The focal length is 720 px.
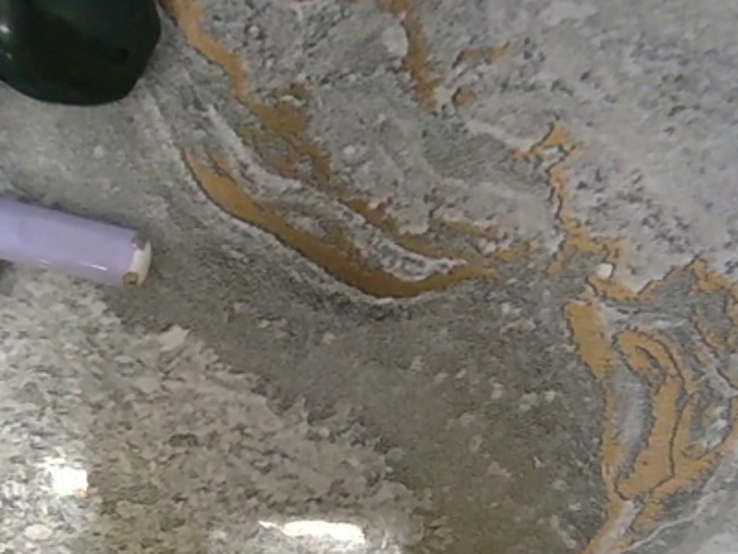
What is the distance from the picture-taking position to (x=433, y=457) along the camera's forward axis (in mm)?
86

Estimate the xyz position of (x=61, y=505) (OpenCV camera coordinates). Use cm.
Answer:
(-3.9, 2.9, 8.5)

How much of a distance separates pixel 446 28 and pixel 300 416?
4.5 cm

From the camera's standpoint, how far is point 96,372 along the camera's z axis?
0.081 m

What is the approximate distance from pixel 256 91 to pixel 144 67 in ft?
0.037

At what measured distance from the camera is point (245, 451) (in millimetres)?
84

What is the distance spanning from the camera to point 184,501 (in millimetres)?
86

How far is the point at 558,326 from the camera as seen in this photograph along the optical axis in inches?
3.22

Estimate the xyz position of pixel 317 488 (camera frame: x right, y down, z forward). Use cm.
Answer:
(-0.6, 2.6, 8.6)

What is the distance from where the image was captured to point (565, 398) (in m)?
0.084

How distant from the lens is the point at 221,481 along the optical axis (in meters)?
0.085

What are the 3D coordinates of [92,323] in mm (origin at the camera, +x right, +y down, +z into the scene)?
(-31, 5, 79)

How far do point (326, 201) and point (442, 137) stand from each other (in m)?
0.013

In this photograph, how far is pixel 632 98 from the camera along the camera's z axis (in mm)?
75

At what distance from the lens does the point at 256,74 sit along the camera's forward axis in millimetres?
73

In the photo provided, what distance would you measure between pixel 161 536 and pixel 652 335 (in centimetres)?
6.4

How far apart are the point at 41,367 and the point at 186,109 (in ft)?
0.113

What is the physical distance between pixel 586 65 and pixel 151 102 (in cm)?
4.3
